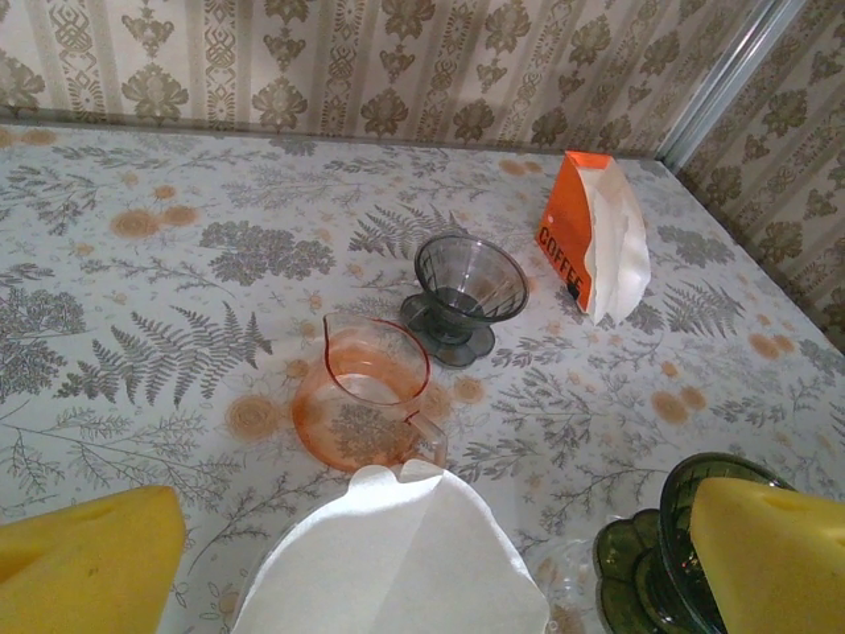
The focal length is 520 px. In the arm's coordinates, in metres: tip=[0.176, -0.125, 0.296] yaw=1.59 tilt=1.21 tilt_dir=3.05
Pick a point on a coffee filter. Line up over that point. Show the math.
Coffee filter: pixel (395, 560)
Where the gripper would land: below the image
Offset right in the image: about 0.023 m
Offset up in the image: about 0.033 m
Image right, in the arm's axes = (cos(yaw), sin(yaw)) = (cos(1.59), sin(1.59)) = (-0.019, 1.000)
Image up, in the arm's axes = (-sin(yaw), cos(yaw)) = (-1.000, -0.019)
Move = offset right * image right + offset up * image up = 0.023 * (-0.019, 1.000) + 0.033 * (-1.000, -0.019) = (-0.033, 0.022) m
Target = tip + move = (0.176, -0.125) + (-0.033, 0.022) = (0.143, -0.103) m
Distance to move = sqrt((-0.033)^2 + 0.022^2) = 0.040 m
Lined up to begin with (within 0.02 m)? 0.040 >= 0.02, so no
